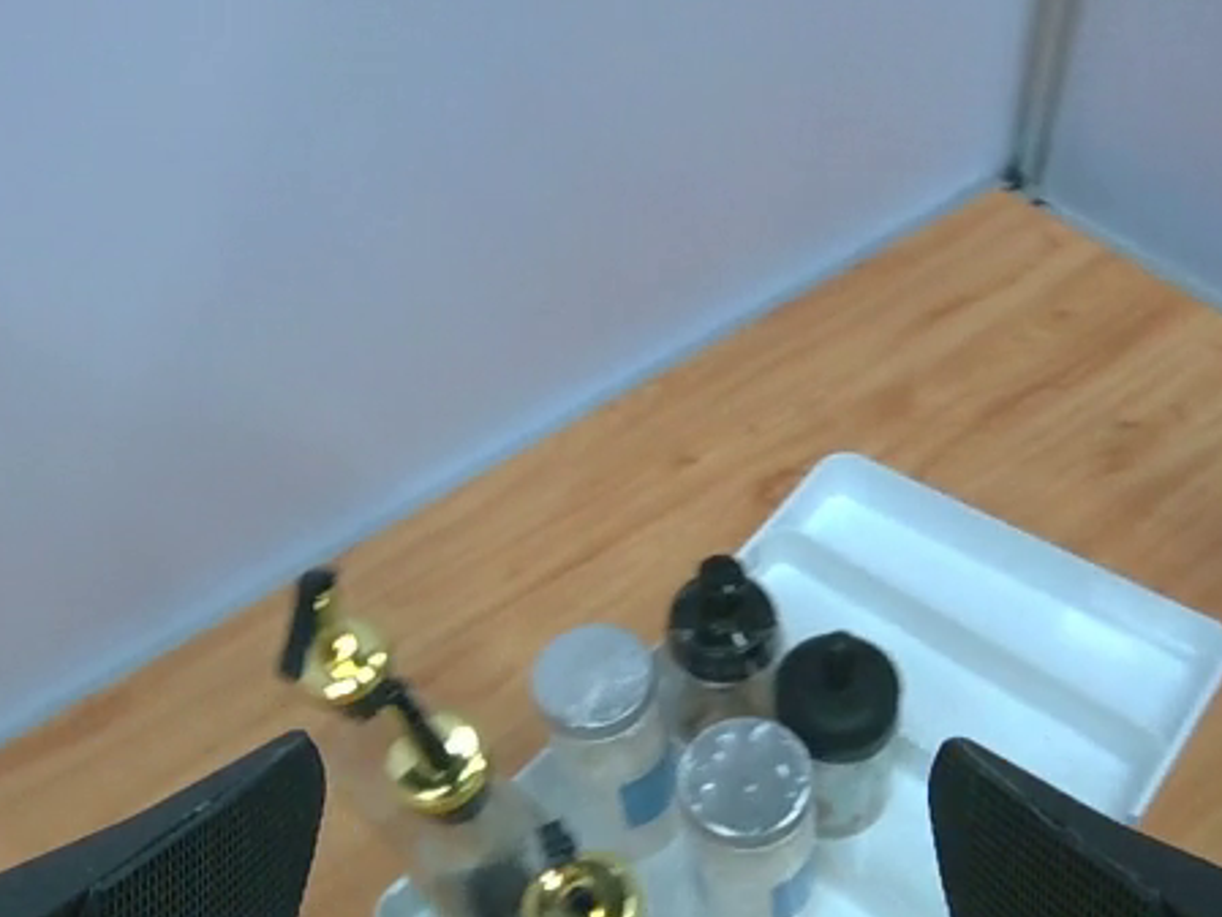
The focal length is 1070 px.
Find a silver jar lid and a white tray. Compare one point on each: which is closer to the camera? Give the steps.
Silver jar lid: pixel (744, 771), depth ≈ 45.3 cm
White tray: pixel (1030, 648), depth ≈ 64.4 cm
Compare the depths: 45.3 < 64.4
Closer: silver jar lid
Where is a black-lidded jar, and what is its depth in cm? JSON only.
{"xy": [836, 695], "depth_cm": 51.2}
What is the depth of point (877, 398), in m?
0.786
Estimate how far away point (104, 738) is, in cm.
69.4
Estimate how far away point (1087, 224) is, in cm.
92.3
